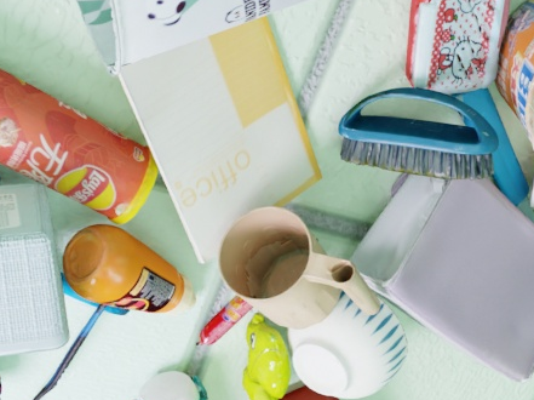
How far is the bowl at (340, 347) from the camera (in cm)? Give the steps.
Opposite edges: (289, 344), (406, 344)
Real size across the line of sight ≈ 11.0 cm
Size in pixels = 406 - 289 = 117 px
Focal length ≈ 1110 px
Depth = focal length * real size / size in pixels = 1110 * 11.0 / 117 = 104.4 cm
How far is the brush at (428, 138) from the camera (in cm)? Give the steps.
Opposite edges: (340, 120), (498, 143)
Real size across the line of sight ≈ 13.8 cm
Size in pixels = sqrt((498 - 340)^2 + (143 - 120)^2) = 160 px
Depth = focal length * real size / size in pixels = 1110 * 13.8 / 160 = 95.7 cm
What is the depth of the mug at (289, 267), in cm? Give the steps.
Opposite edges: (252, 210), (374, 314)
Real size across the line of sight ≈ 14.0 cm
Size in pixels = sqrt((374 - 252)^2 + (314 - 210)^2) = 160 px
Depth = focal length * real size / size in pixels = 1110 * 14.0 / 160 = 97.1 cm
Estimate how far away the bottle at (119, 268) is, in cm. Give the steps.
Opposite edges: (62, 266), (191, 288)
Real size across the line of sight ≈ 11.5 cm
Size in pixels = sqrt((191 - 62)^2 + (288 - 266)^2) = 131 px
Depth = focal length * real size / size in pixels = 1110 * 11.5 / 131 = 97.4 cm
